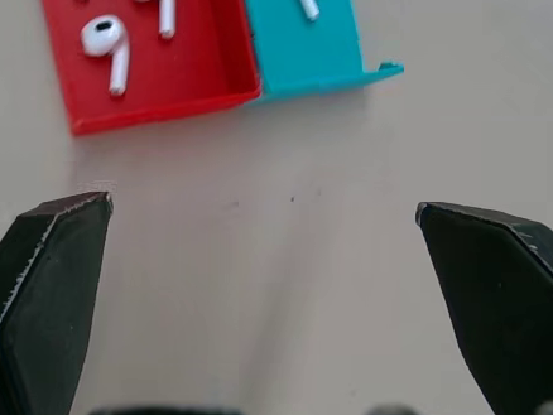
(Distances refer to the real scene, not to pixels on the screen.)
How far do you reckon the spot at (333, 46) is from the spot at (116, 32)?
0.105 m
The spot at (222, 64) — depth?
0.215 m
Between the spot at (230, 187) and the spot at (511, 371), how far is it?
0.156 m
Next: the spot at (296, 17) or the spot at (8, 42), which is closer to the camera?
The spot at (8, 42)
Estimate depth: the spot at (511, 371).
0.079 m
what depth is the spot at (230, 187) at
0.221 m
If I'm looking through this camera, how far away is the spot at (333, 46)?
0.240 m
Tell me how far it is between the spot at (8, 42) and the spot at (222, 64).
0.087 m
